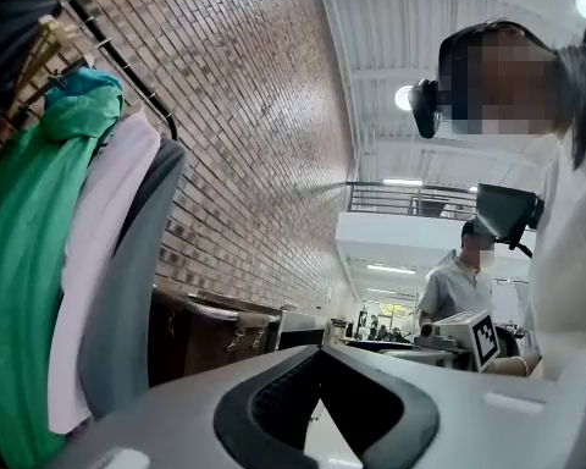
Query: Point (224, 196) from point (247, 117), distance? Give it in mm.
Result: Somewhere around 527 millimetres.
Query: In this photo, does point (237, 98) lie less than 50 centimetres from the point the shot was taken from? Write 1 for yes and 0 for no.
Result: 0
